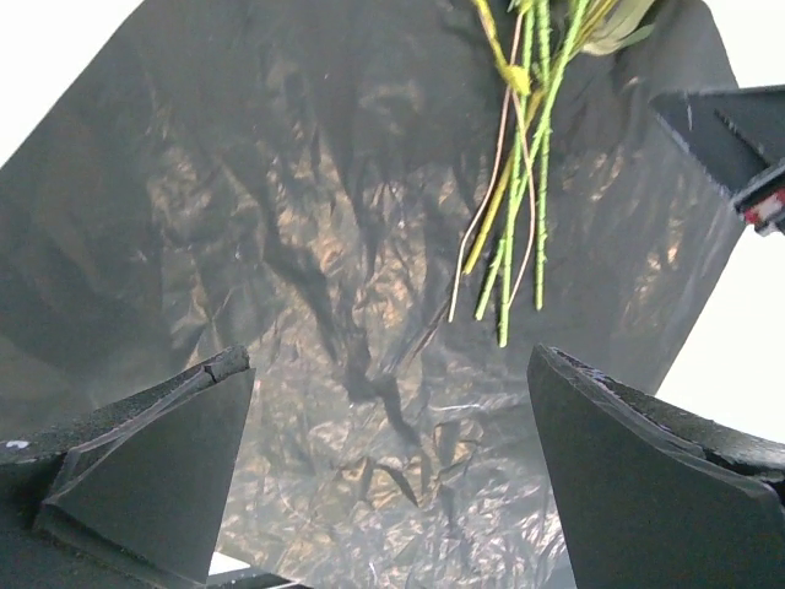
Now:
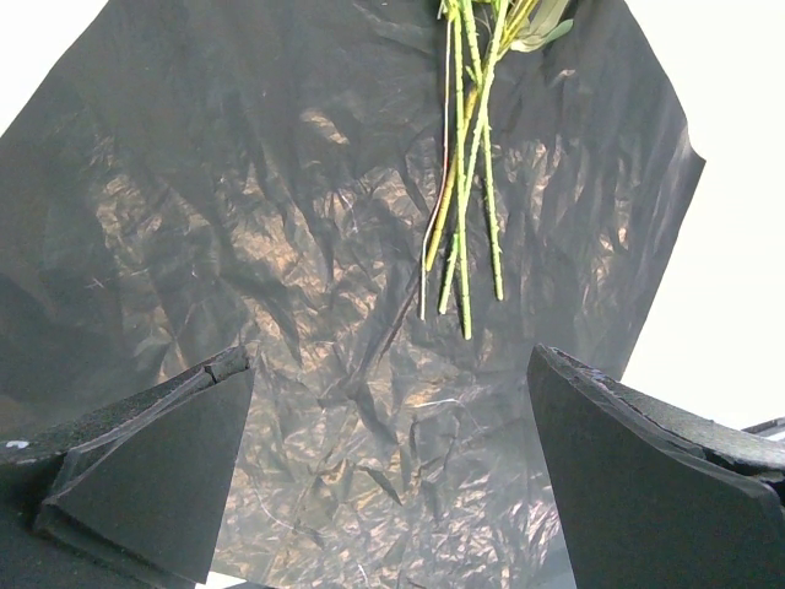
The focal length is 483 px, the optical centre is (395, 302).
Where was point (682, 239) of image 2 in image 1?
[732, 265]
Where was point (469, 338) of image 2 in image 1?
[503, 345]
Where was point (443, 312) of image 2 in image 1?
[479, 317]
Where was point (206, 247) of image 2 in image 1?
[252, 229]
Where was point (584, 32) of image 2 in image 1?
[662, 39]
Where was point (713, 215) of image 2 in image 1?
[767, 242]
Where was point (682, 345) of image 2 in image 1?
[717, 373]
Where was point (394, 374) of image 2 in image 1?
[424, 375]
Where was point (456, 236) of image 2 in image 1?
[503, 241]
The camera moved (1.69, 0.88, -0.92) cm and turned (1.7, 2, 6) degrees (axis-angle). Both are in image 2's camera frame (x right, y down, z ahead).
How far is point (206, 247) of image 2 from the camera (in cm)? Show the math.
In image 1: (252, 229)
Lens distortion: small
With the camera's turn undone = (252, 229) rotated by (-1.7, -2, -6) degrees = (228, 259)
Disparity in x = 228 - 206 = 22 px
Pixels from centre = 228 - 395 = -167 px
Depth = (focal length * move right - pixels from centre * move ahead) / disparity = (483 * 1.69 - (-167) * (-0.92)) / 22 = (816.27 - 153.64) / 22 = 662.63 / 22 = 30.1 cm
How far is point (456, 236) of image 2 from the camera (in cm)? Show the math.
In image 1: (503, 241)
Lens distortion: small
With the camera's turn undone = (503, 241) rotated by (-1.7, -2, -6) degrees = (479, 246)
Disparity in x = 479 - 456 = 23 px
Pixels from centre = 479 - 395 = 84 px
Depth = (focal length * move right - pixels from centre * move ahead) / disparity = (483 * 1.69 - 84 * (-0.92)) / 23 = (816.27 - (-77.28)) / 23 = 893.55 / 23 = 38.9 cm
